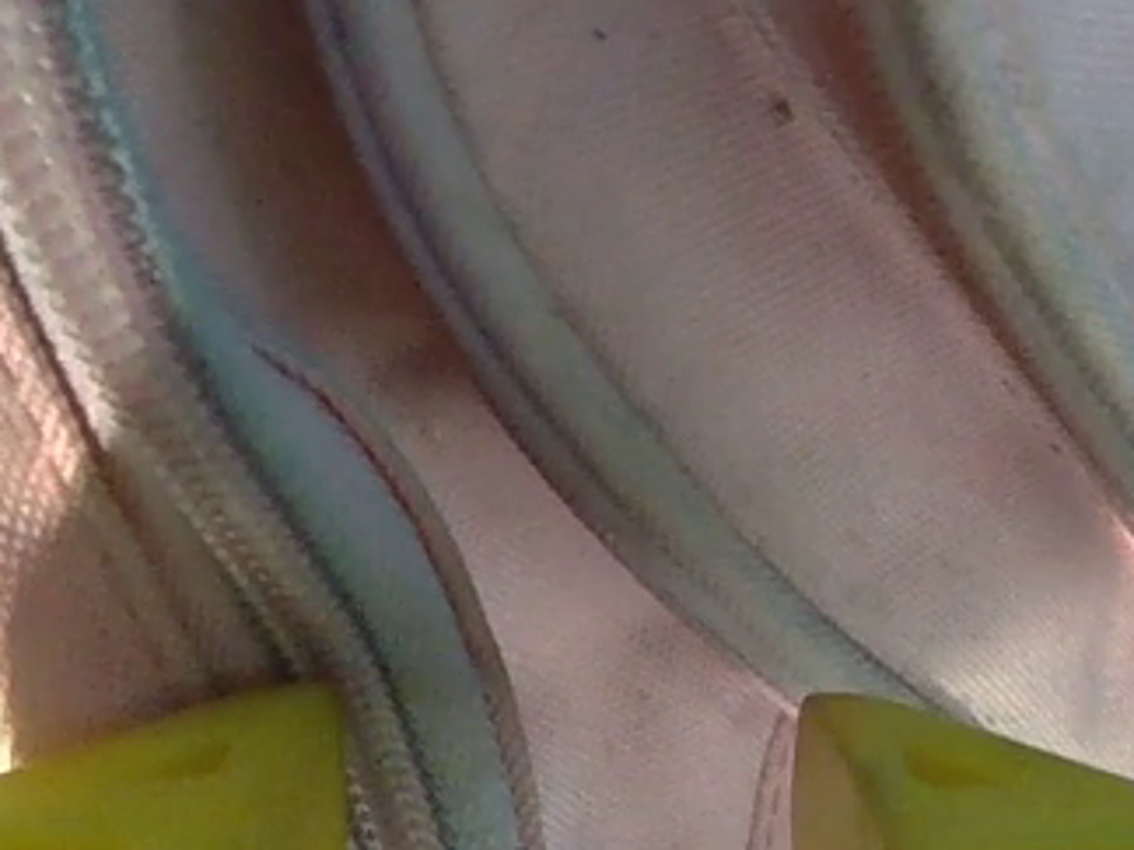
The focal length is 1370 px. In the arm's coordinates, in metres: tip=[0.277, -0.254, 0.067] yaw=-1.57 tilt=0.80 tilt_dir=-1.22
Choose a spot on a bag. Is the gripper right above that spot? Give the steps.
Bag: pixel (586, 96)
Where the gripper would land: (546, 759)
Error right in the picture ~ 0.016 m
Error up in the picture ~ 0.044 m
Picture right, in the arm's axes = (cos(yaw), sin(yaw)) = (cos(-1.57), sin(-1.57)) = (0.001, -1.000)
Picture up, in the arm's axes = (-sin(yaw), cos(yaw)) = (1.000, 0.001)
Move = error right * picture right + error up * picture up = 0.016 * (0.001, -1.000) + 0.044 * (1.000, 0.001) = (0.044, -0.016) m
Goal = tip + move = (0.277, -0.254) + (0.044, -0.016) = (0.321, -0.270) m
Distance to move = sqrt(0.044**2 + (-0.016)**2) = 0.047 m
Lined up (within 0.02 m)? 0.047 >= 0.02, so no
